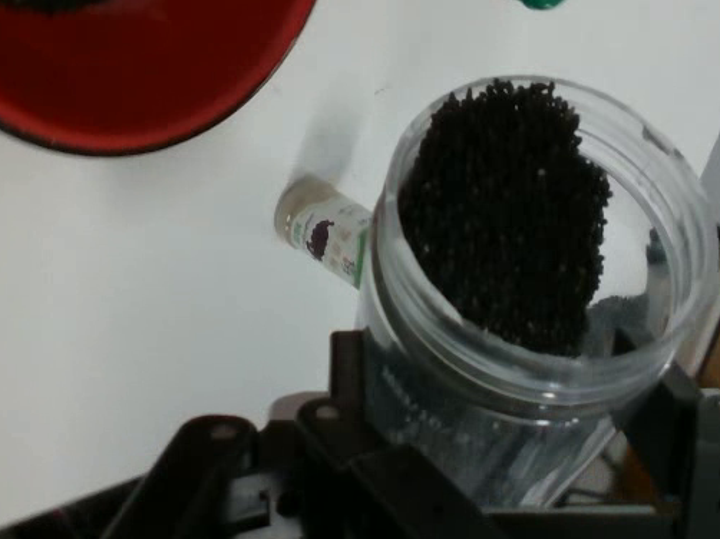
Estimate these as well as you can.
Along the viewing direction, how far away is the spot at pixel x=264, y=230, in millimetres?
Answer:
approximately 442mm
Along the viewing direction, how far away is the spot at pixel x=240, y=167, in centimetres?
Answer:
approximately 41.2cm
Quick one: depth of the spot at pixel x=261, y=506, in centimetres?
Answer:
approximately 13.8cm
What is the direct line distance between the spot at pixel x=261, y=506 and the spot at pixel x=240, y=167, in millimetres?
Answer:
approximately 290mm
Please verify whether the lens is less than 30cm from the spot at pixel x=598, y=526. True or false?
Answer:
true
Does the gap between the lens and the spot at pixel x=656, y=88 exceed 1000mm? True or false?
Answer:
false
